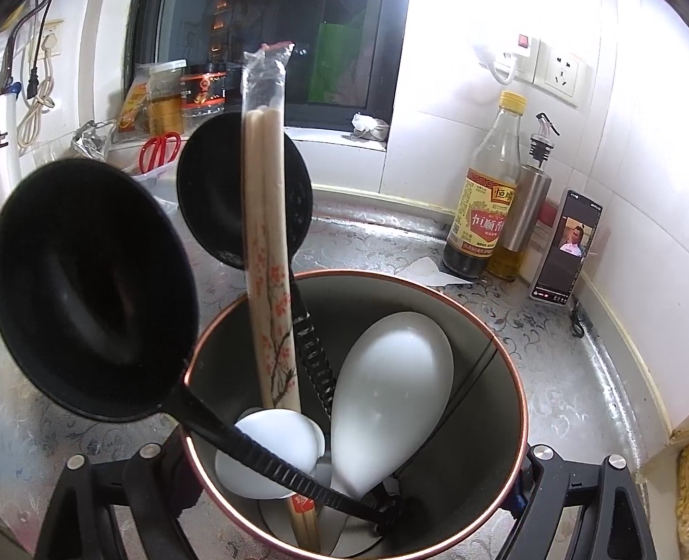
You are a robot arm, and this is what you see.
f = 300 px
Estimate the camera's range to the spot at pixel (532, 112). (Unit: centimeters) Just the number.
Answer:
31.1
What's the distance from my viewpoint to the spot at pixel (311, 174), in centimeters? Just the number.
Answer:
42.8
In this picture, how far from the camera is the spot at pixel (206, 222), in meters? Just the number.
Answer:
0.079
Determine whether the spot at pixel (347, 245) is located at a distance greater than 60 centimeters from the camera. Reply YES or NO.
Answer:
NO
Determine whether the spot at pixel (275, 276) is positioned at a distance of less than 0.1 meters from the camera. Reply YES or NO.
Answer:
YES
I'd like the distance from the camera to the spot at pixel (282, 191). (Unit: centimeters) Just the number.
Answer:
7.6
